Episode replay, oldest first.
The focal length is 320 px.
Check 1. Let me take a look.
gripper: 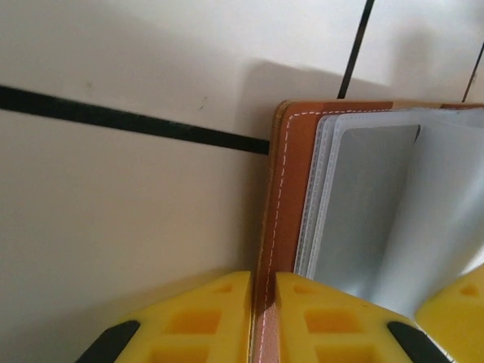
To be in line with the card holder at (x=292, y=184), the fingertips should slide 0.7 centimeters to the right.
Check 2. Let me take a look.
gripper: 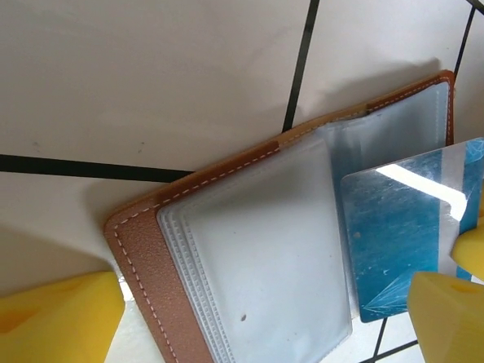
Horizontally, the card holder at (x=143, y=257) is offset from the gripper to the left.
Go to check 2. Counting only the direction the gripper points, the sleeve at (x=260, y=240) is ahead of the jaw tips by 1.8 centimeters.
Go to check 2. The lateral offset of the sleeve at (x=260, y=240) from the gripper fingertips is 0.1 centimeters to the left.
